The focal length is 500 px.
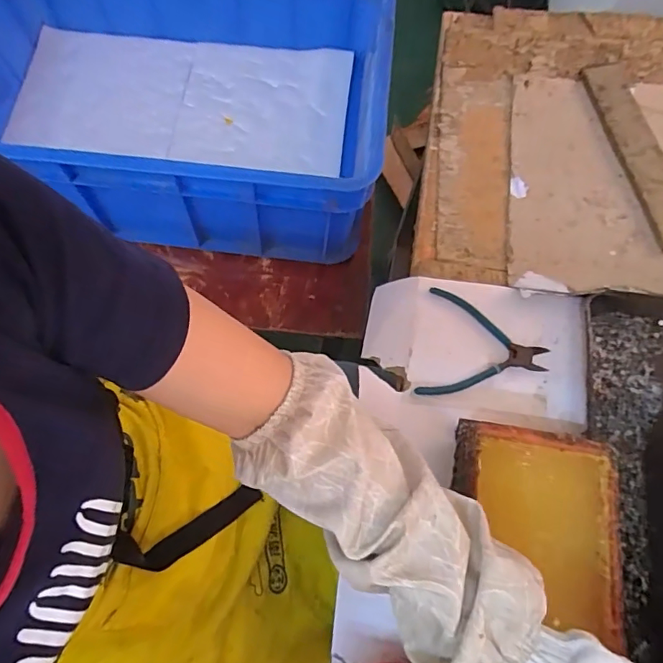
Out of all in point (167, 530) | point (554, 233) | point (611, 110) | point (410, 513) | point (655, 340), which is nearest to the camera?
point (410, 513)

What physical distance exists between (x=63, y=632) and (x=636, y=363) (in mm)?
595

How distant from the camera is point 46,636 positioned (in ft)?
0.82

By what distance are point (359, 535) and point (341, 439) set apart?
66 millimetres

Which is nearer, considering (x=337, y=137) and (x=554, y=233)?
(x=554, y=233)

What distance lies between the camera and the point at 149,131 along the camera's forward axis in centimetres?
77.7

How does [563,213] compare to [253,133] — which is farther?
[253,133]

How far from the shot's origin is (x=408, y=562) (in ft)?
1.07

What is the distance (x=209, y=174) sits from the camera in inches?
21.52

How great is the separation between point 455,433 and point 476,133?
0.42 m

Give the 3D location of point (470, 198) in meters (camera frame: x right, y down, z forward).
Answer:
(0.180, -0.176, 0.674)

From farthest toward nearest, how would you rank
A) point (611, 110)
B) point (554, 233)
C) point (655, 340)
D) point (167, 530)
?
1. point (611, 110)
2. point (554, 233)
3. point (655, 340)
4. point (167, 530)

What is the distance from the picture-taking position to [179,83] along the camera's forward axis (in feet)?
2.69

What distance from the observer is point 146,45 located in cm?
83.6

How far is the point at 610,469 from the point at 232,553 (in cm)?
37.2

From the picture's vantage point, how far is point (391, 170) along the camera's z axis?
1518mm

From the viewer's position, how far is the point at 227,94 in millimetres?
810

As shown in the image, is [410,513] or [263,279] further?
[263,279]

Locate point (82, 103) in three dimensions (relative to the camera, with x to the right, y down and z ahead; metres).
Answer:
(-0.411, -0.375, 0.777)

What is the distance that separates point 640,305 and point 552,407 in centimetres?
16.5

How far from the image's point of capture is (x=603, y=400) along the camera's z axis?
0.56 m

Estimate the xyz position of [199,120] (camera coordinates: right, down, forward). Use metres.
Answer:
(-0.219, -0.347, 0.793)

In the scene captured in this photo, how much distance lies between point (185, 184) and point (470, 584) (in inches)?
19.56
